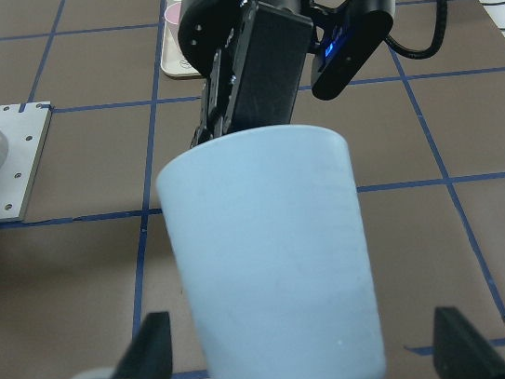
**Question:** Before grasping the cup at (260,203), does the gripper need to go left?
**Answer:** Yes

